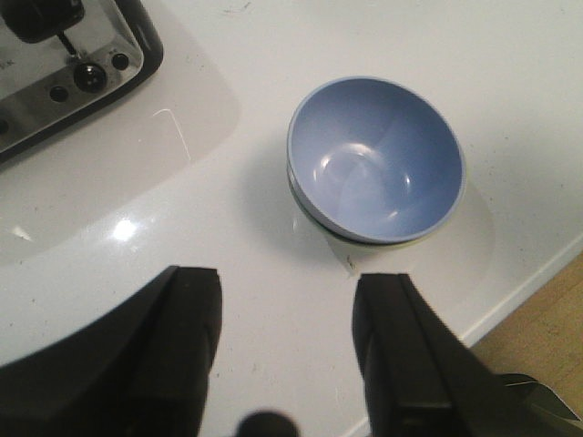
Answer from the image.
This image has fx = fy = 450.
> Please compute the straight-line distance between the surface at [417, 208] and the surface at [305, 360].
14.4cm
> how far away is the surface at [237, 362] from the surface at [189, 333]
26.4cm
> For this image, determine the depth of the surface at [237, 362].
33.5cm
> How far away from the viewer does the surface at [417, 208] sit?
35.1cm
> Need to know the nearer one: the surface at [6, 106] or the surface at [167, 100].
the surface at [6, 106]
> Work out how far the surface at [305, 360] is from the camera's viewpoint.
33.3cm
